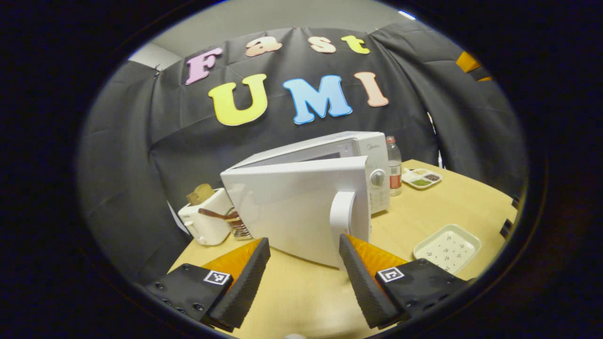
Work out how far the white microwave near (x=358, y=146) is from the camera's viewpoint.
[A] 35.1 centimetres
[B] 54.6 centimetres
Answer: [A] 35.1 centimetres
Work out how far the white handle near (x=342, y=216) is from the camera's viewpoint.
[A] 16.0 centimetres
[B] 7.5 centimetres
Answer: [A] 16.0 centimetres
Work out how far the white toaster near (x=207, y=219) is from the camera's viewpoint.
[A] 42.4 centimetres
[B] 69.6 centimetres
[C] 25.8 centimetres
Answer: [A] 42.4 centimetres
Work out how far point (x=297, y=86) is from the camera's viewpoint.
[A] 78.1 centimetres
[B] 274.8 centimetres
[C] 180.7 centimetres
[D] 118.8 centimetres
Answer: [A] 78.1 centimetres
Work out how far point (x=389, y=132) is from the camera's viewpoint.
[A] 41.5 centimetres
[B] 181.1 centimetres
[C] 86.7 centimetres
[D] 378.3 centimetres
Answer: [C] 86.7 centimetres
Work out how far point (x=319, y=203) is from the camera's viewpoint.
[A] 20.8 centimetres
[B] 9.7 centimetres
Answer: [A] 20.8 centimetres
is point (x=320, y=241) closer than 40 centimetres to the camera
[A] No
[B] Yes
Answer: [B] Yes
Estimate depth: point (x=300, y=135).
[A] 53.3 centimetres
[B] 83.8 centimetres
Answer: [B] 83.8 centimetres
